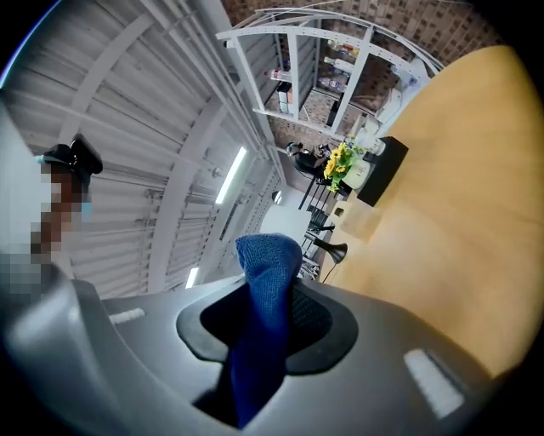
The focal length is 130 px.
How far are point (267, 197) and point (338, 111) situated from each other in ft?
12.571

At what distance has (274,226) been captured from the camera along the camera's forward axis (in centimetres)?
48.8

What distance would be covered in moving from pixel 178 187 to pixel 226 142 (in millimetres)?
1416

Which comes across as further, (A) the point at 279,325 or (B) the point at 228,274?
(B) the point at 228,274

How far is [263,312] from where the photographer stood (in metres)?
0.070

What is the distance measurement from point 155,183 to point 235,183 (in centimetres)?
203.6

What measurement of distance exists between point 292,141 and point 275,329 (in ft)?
10.779

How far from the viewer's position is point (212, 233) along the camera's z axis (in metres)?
3.592

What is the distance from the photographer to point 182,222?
2384 mm

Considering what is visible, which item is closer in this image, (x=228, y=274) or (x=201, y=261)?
(x=201, y=261)

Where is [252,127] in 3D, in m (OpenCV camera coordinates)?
(-0.352, -1.830, 2.407)

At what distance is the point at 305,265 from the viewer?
98.51 inches

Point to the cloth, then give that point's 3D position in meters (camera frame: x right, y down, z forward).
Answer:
[266,307], at (-0.002, 0.058, 0.069)

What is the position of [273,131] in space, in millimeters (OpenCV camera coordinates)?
(86, -1949, 2739)

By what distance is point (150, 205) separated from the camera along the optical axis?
61.71 inches

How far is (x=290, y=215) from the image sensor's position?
1.605 feet

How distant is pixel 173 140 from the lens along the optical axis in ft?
4.822

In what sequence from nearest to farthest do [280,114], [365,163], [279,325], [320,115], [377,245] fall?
[279,325], [377,245], [365,163], [280,114], [320,115]
